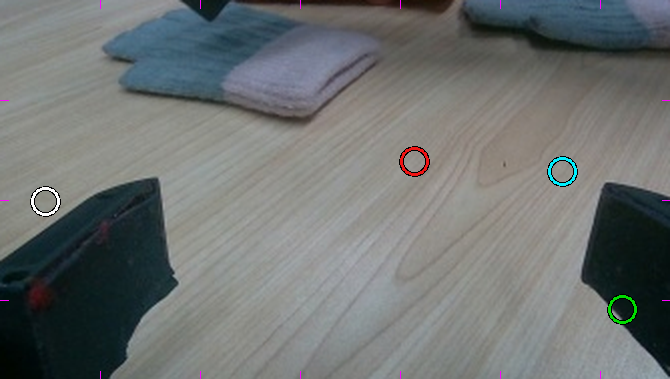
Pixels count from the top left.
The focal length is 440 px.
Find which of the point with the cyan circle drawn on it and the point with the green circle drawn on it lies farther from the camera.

That's the point with the cyan circle drawn on it.

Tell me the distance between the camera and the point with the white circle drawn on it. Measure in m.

Maybe 0.179 metres.

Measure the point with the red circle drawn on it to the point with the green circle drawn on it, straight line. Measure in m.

Looks like 0.118 metres.

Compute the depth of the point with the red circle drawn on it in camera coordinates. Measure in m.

Roughly 0.192 metres from the viewpoint.

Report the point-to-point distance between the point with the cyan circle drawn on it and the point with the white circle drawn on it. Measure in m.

Roughly 0.217 metres in a straight line.

